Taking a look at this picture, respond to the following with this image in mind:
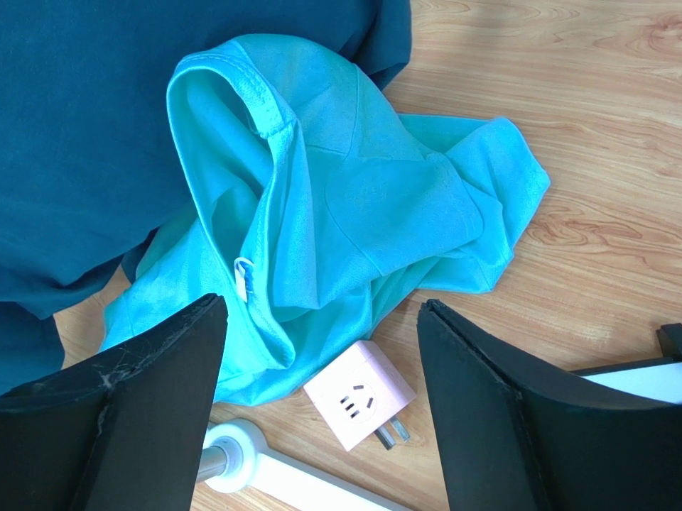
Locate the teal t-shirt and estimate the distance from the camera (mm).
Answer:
(340, 202), 325 mm

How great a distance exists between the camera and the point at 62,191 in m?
0.253

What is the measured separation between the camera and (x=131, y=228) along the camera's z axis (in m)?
0.312

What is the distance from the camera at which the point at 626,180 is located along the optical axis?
37.4cm

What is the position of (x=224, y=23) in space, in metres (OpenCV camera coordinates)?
(-0.061, -0.121, 0.235)

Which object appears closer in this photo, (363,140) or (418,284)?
(363,140)

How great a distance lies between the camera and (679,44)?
1.254 ft

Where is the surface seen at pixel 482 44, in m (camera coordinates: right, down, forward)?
(0.131, -0.196, 0.428)

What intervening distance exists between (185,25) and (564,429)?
235mm

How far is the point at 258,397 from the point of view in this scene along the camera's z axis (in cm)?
38.7

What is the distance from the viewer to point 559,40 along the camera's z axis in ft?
1.344

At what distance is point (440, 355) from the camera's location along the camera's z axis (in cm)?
12.0

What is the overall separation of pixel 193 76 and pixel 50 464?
20.1cm

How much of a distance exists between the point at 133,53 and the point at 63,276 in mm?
204

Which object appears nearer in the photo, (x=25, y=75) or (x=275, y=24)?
(x=25, y=75)

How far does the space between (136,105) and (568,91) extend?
351 mm

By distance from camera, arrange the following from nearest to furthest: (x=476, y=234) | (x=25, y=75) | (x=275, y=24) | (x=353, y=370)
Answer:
(x=25, y=75)
(x=275, y=24)
(x=353, y=370)
(x=476, y=234)

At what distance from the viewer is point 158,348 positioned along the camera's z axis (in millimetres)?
95
